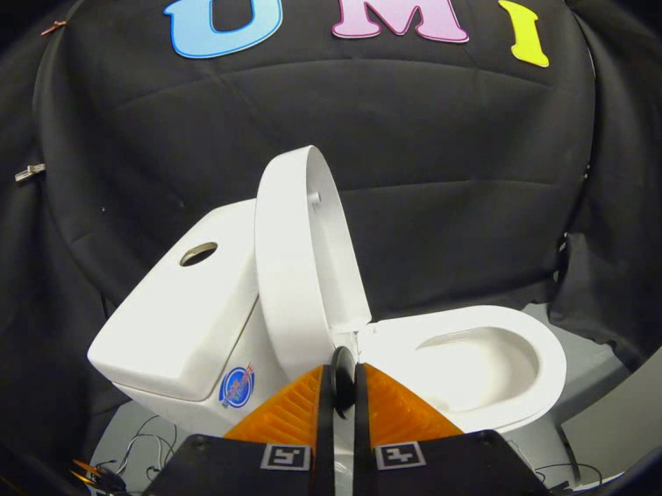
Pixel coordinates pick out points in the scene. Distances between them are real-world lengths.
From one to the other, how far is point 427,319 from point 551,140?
78.4cm

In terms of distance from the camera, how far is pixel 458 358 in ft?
1.901

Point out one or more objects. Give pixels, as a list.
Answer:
- tank (180, 314)

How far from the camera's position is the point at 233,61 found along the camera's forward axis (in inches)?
19.99

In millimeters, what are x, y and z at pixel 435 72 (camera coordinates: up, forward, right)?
(517, 545, 258)

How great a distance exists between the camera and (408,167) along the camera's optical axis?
0.710 m

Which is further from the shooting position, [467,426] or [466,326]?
[466,326]

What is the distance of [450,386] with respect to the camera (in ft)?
1.816

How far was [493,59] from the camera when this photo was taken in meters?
0.500

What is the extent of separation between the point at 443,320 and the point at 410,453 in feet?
1.870

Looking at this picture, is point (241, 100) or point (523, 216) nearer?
point (241, 100)

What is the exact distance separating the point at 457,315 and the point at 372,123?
0.566 meters

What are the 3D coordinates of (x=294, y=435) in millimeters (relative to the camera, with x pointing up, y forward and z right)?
(-80, 82, -15)

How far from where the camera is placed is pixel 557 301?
97.5 cm

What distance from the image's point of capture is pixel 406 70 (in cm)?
54.6

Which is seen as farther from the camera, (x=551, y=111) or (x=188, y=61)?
(x=551, y=111)

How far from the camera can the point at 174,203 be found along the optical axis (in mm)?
727

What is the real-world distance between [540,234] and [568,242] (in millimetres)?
207
